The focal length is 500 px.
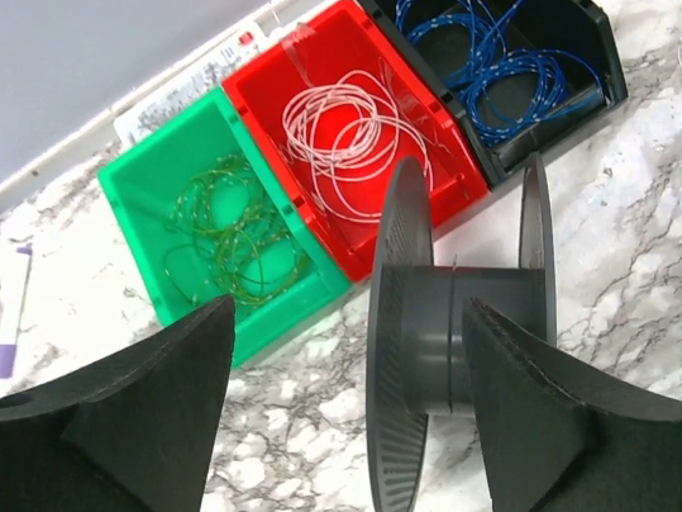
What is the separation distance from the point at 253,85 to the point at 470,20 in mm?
192

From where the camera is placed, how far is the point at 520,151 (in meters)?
0.346

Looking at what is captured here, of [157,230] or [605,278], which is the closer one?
[605,278]

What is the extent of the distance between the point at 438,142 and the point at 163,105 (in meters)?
0.288

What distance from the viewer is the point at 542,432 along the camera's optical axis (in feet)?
0.268

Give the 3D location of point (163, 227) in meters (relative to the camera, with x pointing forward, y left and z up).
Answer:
(0.412, 0.144, 0.023)

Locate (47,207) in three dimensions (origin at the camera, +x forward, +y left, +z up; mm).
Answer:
(510, 294, 49)

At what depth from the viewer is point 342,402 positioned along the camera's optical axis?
38.1 cm

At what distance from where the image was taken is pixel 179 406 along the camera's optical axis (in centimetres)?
11.0

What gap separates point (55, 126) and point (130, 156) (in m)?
0.187

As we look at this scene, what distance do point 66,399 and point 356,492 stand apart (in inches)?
12.88

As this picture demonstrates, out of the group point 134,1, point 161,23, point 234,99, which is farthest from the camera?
point 161,23

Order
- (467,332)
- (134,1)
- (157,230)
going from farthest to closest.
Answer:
(134,1)
(157,230)
(467,332)

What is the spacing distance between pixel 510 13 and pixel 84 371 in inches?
16.49

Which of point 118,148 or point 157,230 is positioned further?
point 118,148

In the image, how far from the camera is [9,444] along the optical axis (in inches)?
2.36

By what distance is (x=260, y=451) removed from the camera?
39.1 cm

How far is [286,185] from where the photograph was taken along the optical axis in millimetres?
345

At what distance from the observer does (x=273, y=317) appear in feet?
1.207

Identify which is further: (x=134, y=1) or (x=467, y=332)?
(x=134, y=1)

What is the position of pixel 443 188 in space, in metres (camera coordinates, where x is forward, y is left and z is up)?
(0.350, -0.073, 0.048)

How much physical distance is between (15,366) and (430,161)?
42.2 cm

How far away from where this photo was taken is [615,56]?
321mm
